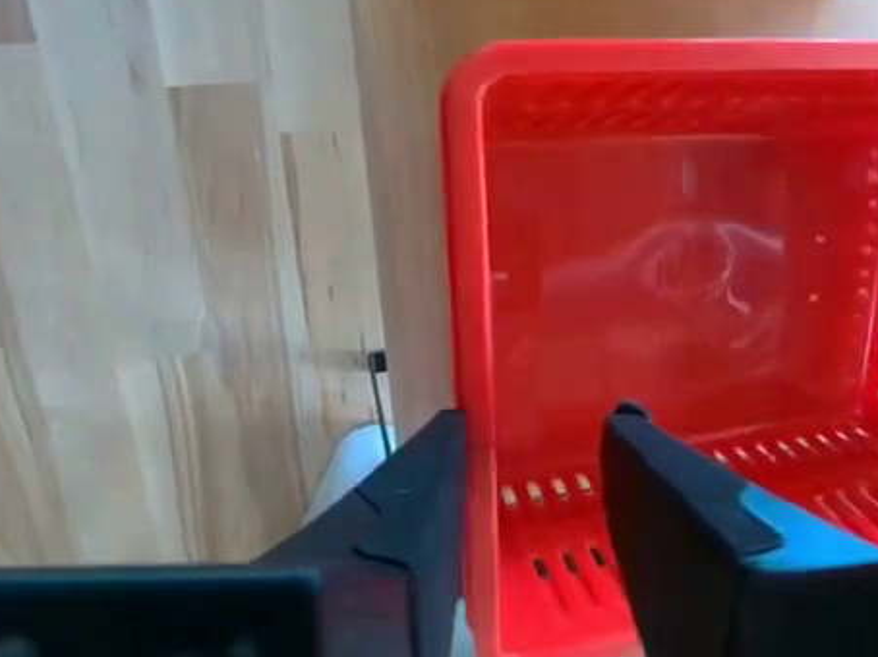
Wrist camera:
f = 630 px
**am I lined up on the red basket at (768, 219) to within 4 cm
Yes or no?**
no

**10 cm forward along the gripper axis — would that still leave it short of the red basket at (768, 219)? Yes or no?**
no

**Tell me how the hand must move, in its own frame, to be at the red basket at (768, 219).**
7.0 cm right, 2.3 cm up and 7.7 cm forward

